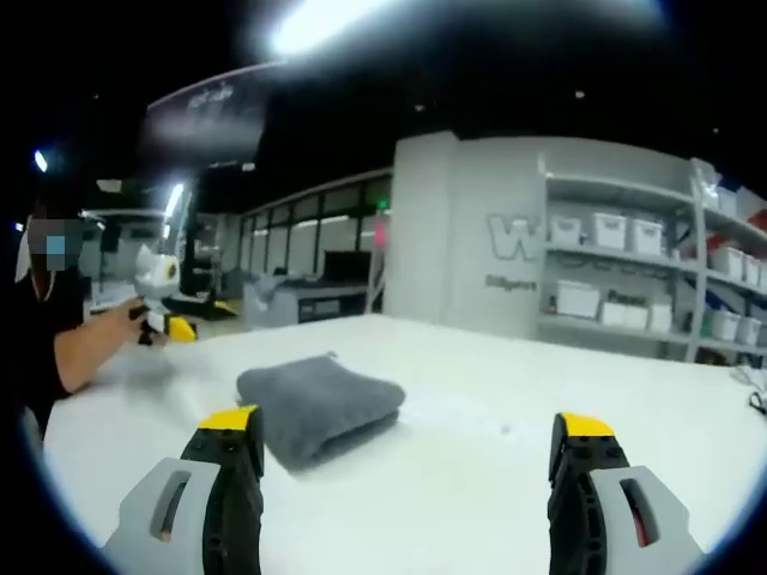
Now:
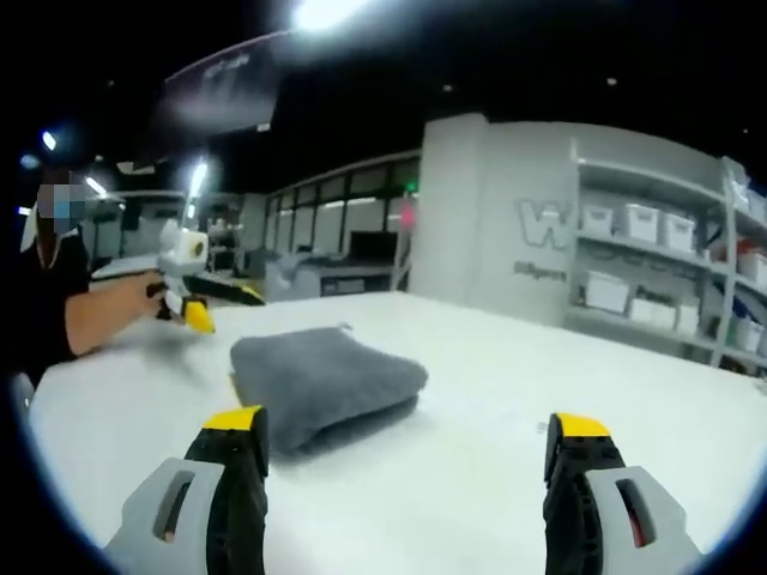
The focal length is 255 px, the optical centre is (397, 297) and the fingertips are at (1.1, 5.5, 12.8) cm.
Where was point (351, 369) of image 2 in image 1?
[344, 392]
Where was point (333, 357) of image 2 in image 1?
[327, 383]
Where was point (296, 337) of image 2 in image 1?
[289, 366]
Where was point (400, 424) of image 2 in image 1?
[386, 437]
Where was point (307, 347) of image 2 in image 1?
[301, 375]
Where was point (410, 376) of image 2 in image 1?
[391, 395]
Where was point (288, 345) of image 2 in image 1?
[283, 374]
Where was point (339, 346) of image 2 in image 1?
[330, 374]
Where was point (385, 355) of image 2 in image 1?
[369, 378]
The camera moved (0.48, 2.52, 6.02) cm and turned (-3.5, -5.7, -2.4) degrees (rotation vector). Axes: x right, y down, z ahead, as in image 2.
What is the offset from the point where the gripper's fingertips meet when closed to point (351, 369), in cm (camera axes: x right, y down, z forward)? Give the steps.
In image 1: (344, 392)
Lens distortion: too large to triangulate
Depth ~ 24.0 cm
Right of the camera ~ -4.5 cm
Down from the camera ~ 7.1 cm
From the fingertips = (right, down, depth) - fingertips = (-4.5, 7.1, 24.0) - (1.1, 5.5, 12.8) = (-5.6, 1.6, 11.2) cm
Between the fingers? no
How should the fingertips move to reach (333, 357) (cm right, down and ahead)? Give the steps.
In image 1: (327, 383)
Lens distortion: too large to triangulate
Depth ~ 26.4 cm
Right of the camera ~ -6.9 cm
Down from the camera ~ 6.5 cm
From the fingertips = (right, down, depth) - fingertips = (-6.9, 6.5, 26.4) - (1.1, 5.5, 12.8) = (-8.0, 1.0, 13.6) cm
Between the fingers? no
